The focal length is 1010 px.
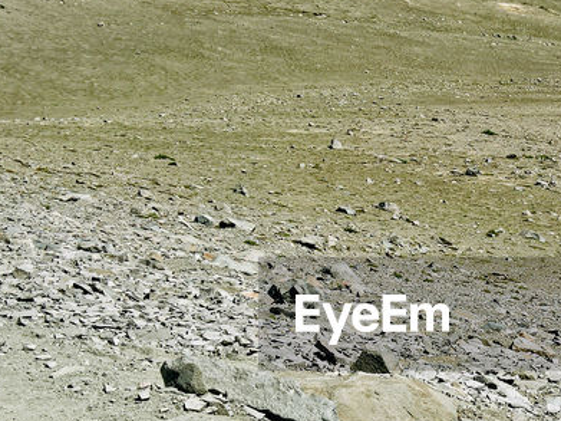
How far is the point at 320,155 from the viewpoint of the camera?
83.6ft

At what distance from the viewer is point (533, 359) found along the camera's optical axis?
518 inches

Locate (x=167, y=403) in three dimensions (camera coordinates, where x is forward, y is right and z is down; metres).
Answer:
(9.73, -1.01, 1.78)

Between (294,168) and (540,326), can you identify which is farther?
(294,168)

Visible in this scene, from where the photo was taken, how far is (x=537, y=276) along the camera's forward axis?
17.8 m

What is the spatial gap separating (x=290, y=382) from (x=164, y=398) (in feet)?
3.87

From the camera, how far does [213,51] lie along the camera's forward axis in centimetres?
4212

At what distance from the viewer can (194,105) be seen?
32.9 metres

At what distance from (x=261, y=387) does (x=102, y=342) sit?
225cm

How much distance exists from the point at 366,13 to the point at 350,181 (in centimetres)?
3408

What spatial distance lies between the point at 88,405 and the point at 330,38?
129 ft

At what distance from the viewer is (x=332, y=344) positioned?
1284 centimetres

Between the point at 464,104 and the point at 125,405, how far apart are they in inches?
1114

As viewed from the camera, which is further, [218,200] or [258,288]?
[218,200]

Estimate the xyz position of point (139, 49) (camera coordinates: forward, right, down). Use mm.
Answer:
(40683, -4863, -5823)

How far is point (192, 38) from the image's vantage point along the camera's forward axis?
43635 mm

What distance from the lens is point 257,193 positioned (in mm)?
21735

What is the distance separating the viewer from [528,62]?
4877cm

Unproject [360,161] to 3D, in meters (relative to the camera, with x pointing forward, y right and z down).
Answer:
(25.14, 1.97, -1.19)

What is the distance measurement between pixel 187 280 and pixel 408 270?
432 cm
